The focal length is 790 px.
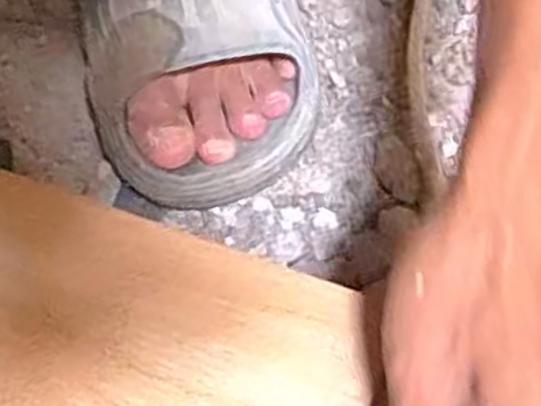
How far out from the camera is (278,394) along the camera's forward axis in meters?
0.297

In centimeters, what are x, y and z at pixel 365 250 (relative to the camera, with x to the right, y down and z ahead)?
(5.2, 2.6, 42.2)

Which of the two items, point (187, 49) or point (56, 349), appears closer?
point (56, 349)

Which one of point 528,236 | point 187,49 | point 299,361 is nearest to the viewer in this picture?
point 528,236

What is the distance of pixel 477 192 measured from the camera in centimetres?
25.9

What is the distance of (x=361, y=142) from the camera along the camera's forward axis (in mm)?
454

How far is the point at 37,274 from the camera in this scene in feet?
1.087

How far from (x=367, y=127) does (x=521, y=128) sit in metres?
0.203

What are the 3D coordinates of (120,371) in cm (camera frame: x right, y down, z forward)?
(-5.7, 6.5, 30.6)

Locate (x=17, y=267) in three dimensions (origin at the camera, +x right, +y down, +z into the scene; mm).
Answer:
(-103, 27, 334)

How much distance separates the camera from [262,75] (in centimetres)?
45.2

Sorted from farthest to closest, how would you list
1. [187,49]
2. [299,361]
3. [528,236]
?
[187,49] → [299,361] → [528,236]

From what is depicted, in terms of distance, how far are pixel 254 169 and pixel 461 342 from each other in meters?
0.191

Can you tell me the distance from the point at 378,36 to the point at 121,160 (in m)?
0.177

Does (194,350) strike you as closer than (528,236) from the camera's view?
No

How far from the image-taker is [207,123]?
43.8 cm

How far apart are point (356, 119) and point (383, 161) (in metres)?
0.037

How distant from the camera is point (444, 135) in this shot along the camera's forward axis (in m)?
0.449

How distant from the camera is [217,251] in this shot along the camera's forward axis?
0.330 m

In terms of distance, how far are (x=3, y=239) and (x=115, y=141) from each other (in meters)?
0.107

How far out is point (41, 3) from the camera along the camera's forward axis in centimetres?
53.9

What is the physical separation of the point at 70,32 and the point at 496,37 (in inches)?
12.39
